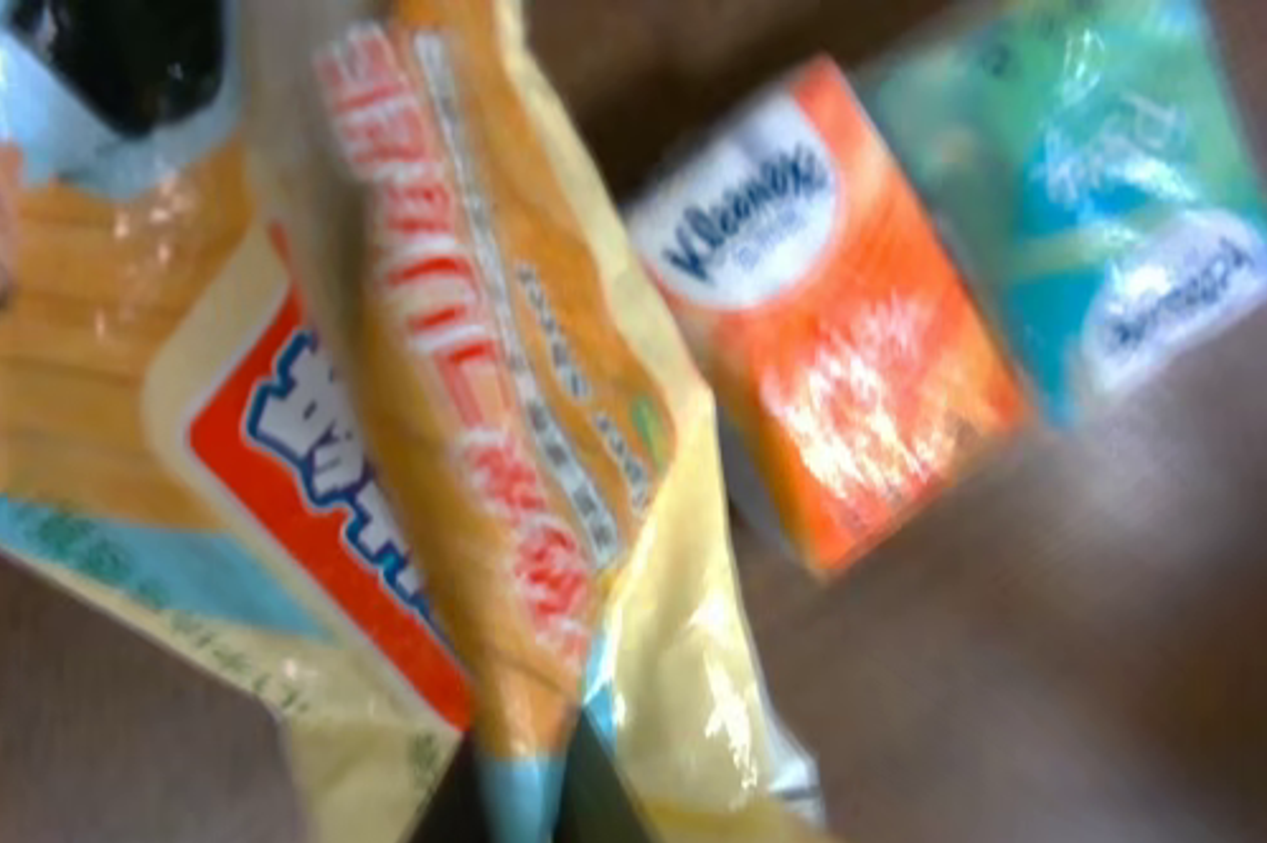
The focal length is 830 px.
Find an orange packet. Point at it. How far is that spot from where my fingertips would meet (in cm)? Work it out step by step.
Where the fingertips would meet: at (530, 751), depth ≈ 9.5 cm
Orange packet: at (785, 242), depth ≈ 13.2 cm
Forward = object depth - fingertip depth = 13.2 - 9.5 = 3.7 cm
Right of the fingertips ≈ 4.1 cm
Down from the fingertips ≈ -6.9 cm
Distance = √(forward² + right² + down²) = √(3.7² + 4.1² + (-6.9)²) = 8.8 cm
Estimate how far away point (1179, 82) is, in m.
0.14
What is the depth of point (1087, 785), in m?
0.21
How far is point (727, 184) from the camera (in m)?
0.13
